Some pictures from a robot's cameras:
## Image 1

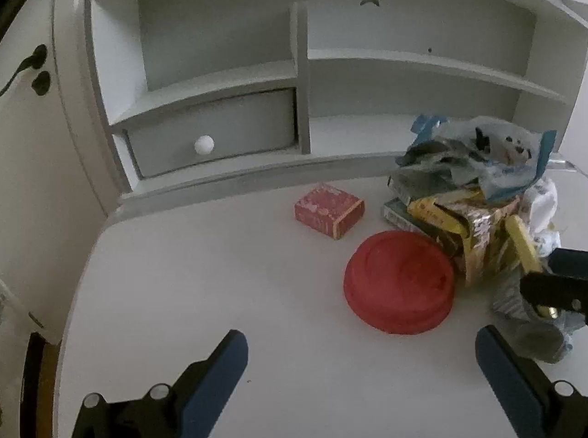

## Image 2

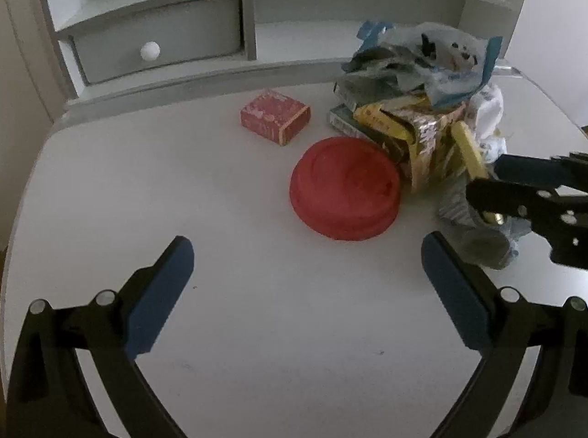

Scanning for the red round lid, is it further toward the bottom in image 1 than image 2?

yes

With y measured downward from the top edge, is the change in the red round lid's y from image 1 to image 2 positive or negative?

negative

